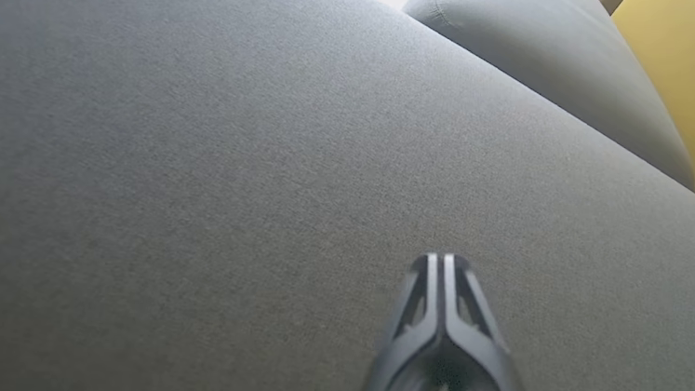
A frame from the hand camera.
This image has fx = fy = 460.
Operator: What is the depth value of the spot at (88, 272) (m)? Just the number.
Robot: 0.183
Operator: Is the spot at (688, 350) more in the foreground than the spot at (29, 330)? Answer yes or no.
Robot: No.
Operator: Depth of the spot at (377, 175) from the viewer (m)? Just the number.
Robot: 0.263
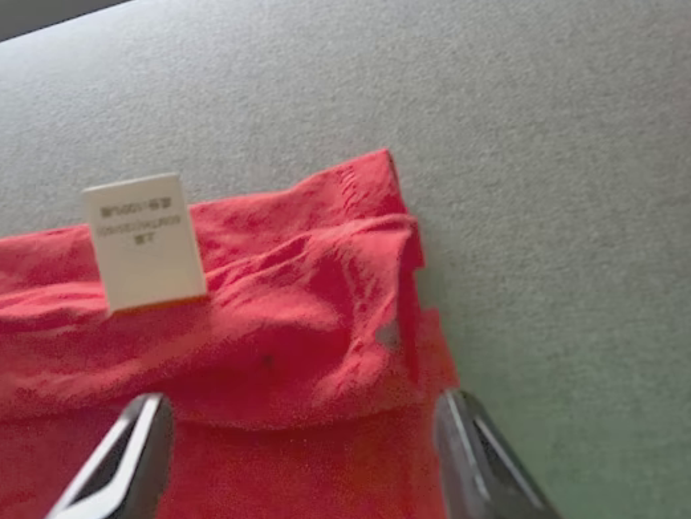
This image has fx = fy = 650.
Operator: What is the depth value of the spot at (500, 292) (m)? Just the number.
Robot: 0.187
Operator: Is the spot at (382, 29) more in the foreground than the spot at (301, 280)? Answer yes or no.
Robot: No.
Operator: Depth of the spot at (666, 486) from the viewer (m)? Just the number.
Robot: 0.149
